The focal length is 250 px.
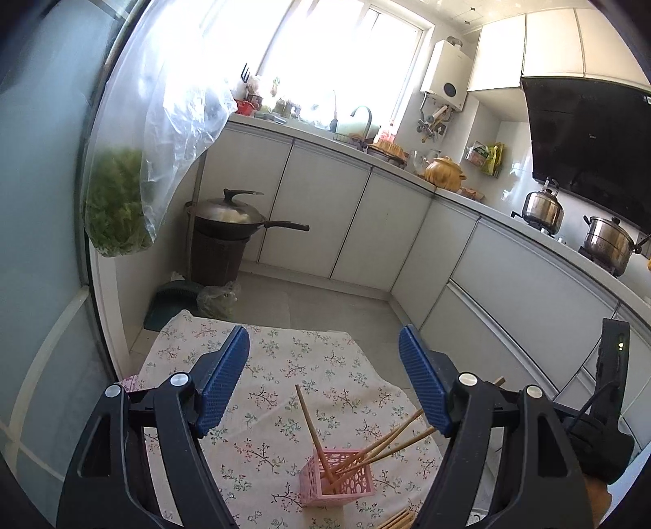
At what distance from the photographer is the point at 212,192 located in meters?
1.07

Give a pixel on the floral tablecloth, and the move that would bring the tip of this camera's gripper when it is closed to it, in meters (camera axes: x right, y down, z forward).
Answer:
(285,366), offset (-0.088, 0.183, 0.378)

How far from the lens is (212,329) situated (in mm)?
525

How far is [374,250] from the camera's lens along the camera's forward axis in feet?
4.53

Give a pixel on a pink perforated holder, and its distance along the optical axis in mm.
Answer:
[338, 476], 260 mm

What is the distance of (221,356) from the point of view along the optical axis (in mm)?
90

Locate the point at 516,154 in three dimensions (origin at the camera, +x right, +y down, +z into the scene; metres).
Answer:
(1.313, -0.771, 1.222)

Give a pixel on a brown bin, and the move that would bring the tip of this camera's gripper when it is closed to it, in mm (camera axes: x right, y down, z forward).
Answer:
[218,260], offset (-431, -59, 816)

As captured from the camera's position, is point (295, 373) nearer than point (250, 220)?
Yes

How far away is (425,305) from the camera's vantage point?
119.3cm

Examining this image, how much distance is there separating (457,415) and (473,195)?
1.73m

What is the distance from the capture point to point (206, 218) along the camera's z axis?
0.82 metres

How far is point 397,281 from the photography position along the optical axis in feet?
4.87

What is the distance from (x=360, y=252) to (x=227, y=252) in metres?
0.72

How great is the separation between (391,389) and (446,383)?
55.2cm

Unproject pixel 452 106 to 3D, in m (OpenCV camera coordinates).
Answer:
(0.958, -1.208, 1.436)

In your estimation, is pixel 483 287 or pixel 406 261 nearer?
pixel 483 287

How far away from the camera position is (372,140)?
1.48 m

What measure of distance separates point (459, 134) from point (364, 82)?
2.629 feet

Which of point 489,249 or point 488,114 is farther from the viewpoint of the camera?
point 488,114
